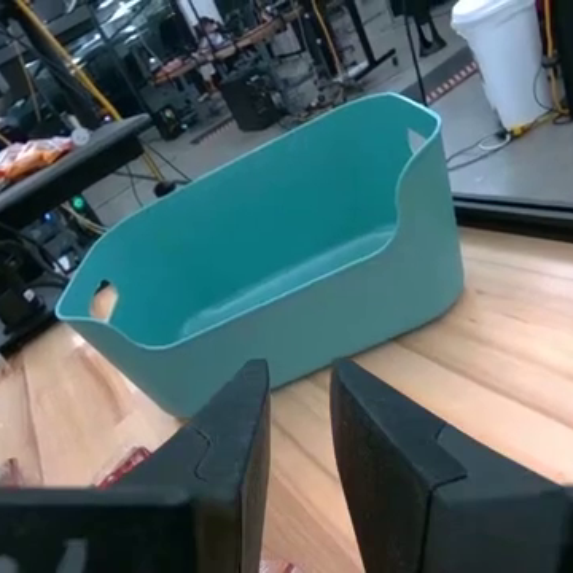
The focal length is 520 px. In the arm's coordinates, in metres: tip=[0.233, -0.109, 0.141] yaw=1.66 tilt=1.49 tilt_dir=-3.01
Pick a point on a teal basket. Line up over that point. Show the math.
Teal basket: at (288, 261)
Going straight down, the gripper lands: below the image
Offset right in the image ≈ -0.042 m
Offset up in the image ≈ 0.366 m
Image right, in the arm's axes = (cos(yaw), sin(yaw)) = (cos(1.66), sin(1.66)) = (-0.089, 0.996)
Image up, in the arm's axes = (-sin(yaw), cos(yaw)) = (-0.996, -0.089)
Move = offset right * image right + offset up * image up = -0.042 * (-0.089, 0.996) + 0.366 * (-0.996, -0.089) = (-0.361, -0.074) m
Goal = tip + move = (0.233, -0.109) + (-0.361, -0.074) = (-0.128, -0.183) m
Length of the move = sqrt((-0.361)^2 + (-0.074)^2) = 0.369 m
Lined up before the move (within 0.02 m)? 0.369 >= 0.02, so no
